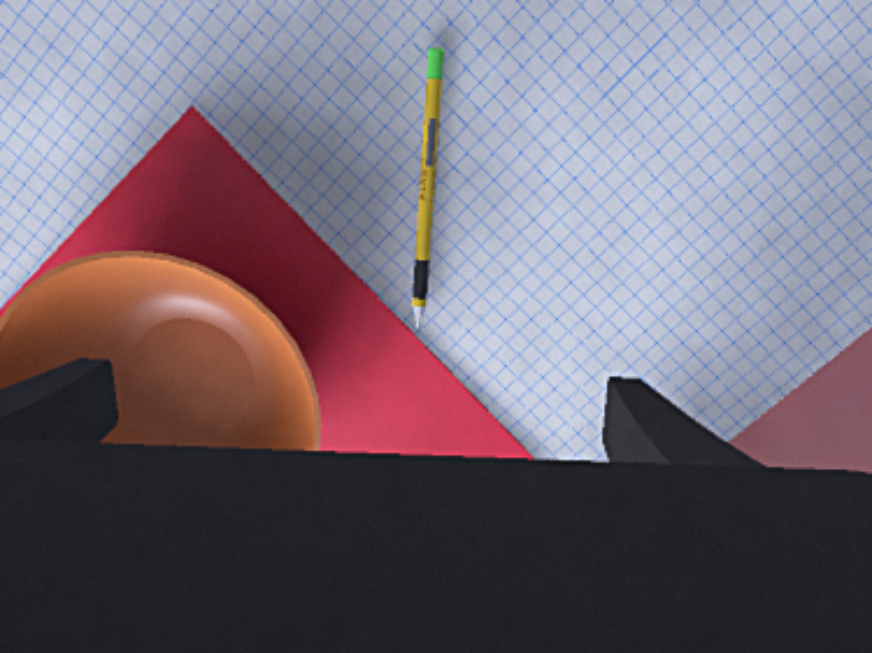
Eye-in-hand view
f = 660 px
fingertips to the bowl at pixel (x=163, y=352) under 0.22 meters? no
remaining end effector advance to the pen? 0.233 meters
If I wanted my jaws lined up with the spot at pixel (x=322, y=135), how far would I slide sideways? left 0.058 meters
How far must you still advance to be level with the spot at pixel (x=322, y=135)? 0.242 meters
